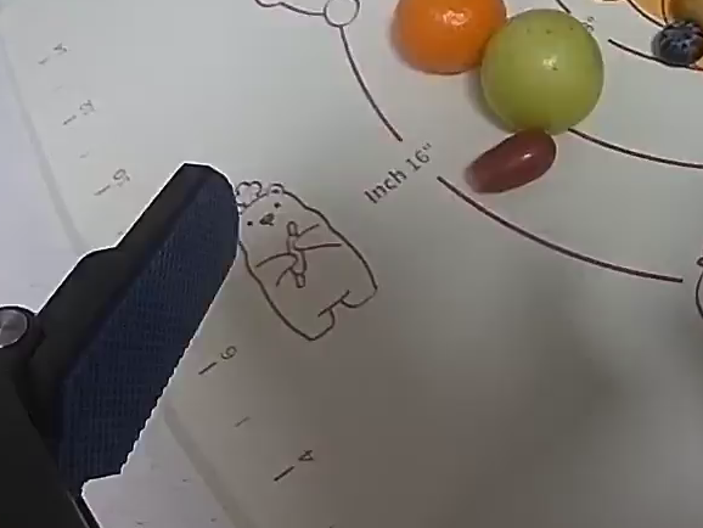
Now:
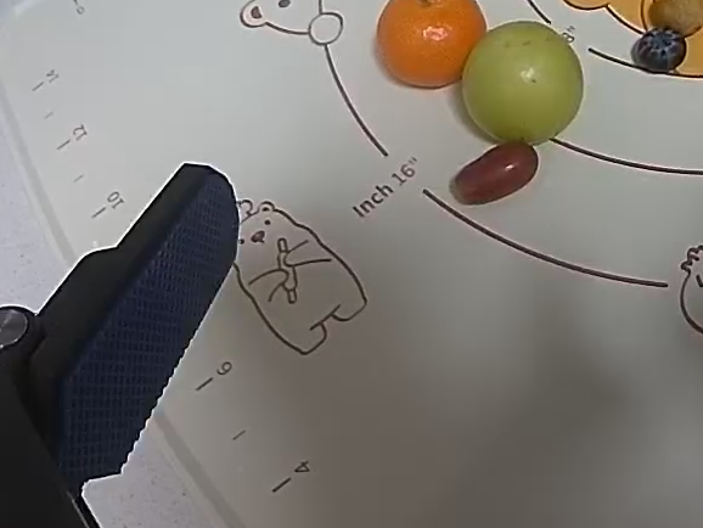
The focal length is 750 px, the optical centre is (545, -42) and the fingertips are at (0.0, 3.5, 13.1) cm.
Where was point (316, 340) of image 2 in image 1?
[324, 326]
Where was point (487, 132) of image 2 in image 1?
[504, 119]
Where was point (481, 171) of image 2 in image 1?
[498, 159]
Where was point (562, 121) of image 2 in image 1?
[582, 110]
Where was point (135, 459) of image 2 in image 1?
[135, 454]
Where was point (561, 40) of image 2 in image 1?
[582, 30]
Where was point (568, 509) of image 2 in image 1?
[576, 503]
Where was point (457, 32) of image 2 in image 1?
[477, 17]
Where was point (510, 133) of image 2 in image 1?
[529, 121]
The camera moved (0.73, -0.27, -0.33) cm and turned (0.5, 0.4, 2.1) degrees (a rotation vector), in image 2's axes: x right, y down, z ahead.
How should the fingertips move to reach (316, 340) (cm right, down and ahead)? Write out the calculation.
Match in image 1: (324, 326)
Lens distortion: too large to triangulate
Depth by eye ≈ 24.3 cm
Right of the camera ≈ -8.5 cm
Down from the camera ≈ 14.2 cm
From the fingertips = (right, down, depth) − fingertips = (-8.5, 14.2, 24.3) − (0.0, 3.5, 13.1) = (-8.5, 10.7, 11.2) cm
Between the fingers? no
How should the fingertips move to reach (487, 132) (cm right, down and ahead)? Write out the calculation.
Match in image 1: (504, 119)
Lens distortion: small
With the camera's turn undone = (504, 119) rotated by (-0.5, -0.4, -2.1) degrees = (505, 127)
Parallax in x = 505 − 487 = 18 px
Pixels from centre = 505 − 545 = -40 px
Depth = (focal length × move right − pixels from centre × move ahead) ÷ parallax = (750 × 0.73 − (-40) × (-0.33)) ÷ 18 = (547.5 − 13.2) ÷ 18 = 534.3 ÷ 18 = 29.7 cm
Right of the camera ≈ -2.4 cm
Down from the camera ≈ 7.0 cm
From the fingertips = (right, down, depth) − fingertips = (-2.4, 7.0, 29.7) − (0.0, 3.5, 13.1) = (-2.4, 3.5, 16.6) cm
Between the fingers? no
